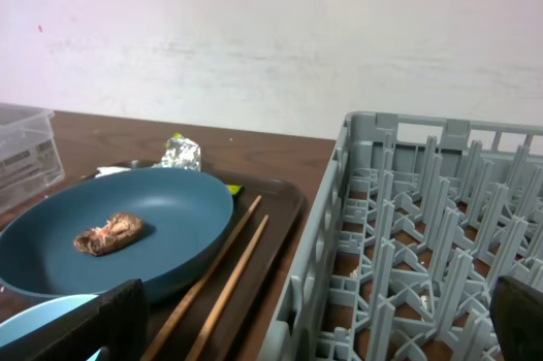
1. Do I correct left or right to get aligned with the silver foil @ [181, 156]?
Left.
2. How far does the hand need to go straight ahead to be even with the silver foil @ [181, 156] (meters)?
About 0.375 meters.
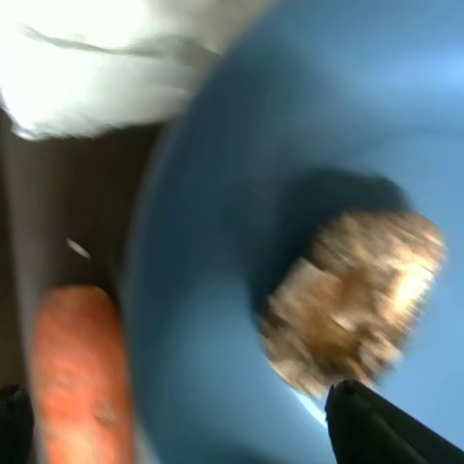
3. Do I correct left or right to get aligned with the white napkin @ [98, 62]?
Left.
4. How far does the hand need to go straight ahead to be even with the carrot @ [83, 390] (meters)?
About 0.027 meters.
